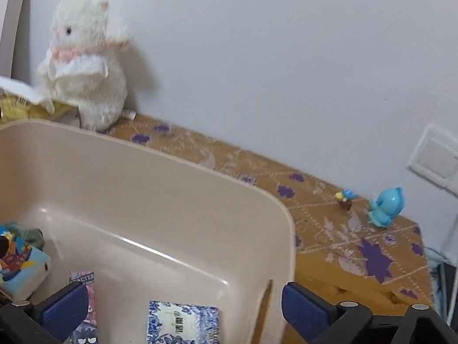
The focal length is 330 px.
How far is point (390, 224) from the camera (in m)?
0.470
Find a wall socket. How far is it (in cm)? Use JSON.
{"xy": [449, 161], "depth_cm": 41.6}
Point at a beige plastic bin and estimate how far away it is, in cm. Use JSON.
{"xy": [113, 165], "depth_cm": 31.1}
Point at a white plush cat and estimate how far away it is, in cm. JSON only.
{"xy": [87, 64], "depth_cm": 44.6}
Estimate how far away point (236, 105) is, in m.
0.526
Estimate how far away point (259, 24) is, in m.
0.431
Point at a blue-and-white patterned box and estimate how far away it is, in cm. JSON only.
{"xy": [183, 326], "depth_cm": 27.2}
